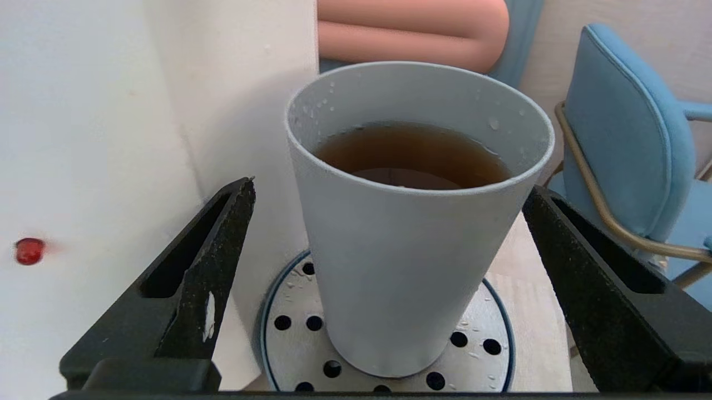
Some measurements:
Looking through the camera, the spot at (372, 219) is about 0.090 m away.
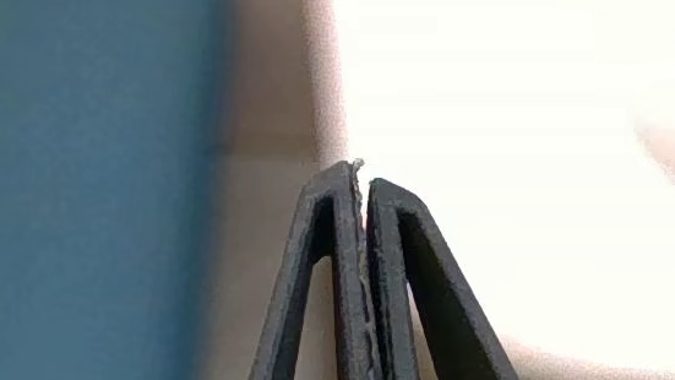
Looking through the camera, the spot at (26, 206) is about 0.854 m away.
